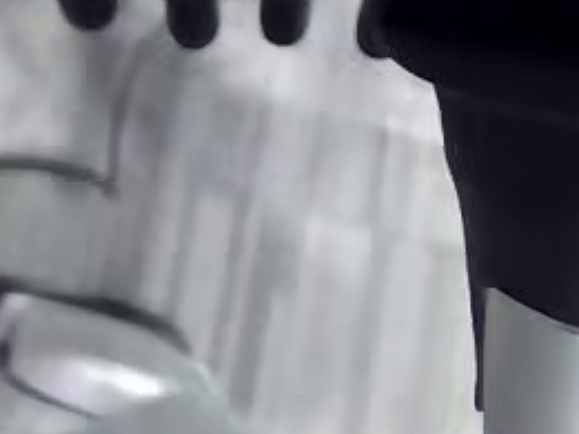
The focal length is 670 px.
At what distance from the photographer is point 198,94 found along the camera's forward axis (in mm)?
656

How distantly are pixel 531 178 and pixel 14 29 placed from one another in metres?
0.62

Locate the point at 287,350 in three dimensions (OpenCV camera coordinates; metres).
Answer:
(-0.003, 0.133, 0.682)

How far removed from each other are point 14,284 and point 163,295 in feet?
0.44

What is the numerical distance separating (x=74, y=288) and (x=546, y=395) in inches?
22.89

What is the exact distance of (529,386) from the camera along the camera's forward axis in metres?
0.08

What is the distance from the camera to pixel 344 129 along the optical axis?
2.339 feet

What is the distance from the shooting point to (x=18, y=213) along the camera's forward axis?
59.6 cm

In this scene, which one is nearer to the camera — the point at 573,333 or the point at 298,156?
the point at 573,333

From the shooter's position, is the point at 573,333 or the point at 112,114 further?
the point at 112,114

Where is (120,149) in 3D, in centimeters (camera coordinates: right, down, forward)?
(-16.0, -6.4, 63.0)

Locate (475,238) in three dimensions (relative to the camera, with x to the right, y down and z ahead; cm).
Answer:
(2.2, 0.2, 8.1)

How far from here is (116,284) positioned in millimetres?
626

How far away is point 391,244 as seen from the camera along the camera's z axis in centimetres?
73.1

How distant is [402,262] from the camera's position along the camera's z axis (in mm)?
735

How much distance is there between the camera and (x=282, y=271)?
2.240 ft

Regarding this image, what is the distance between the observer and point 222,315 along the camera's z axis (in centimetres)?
66.0

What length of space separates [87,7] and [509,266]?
0.16 meters

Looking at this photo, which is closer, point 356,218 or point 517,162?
point 517,162

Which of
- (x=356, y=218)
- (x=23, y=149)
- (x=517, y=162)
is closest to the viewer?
(x=517, y=162)

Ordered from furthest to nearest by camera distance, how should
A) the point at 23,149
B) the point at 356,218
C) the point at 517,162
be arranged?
the point at 356,218 → the point at 23,149 → the point at 517,162

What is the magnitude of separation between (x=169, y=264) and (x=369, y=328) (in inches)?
8.73

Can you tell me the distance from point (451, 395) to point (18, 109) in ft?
1.75
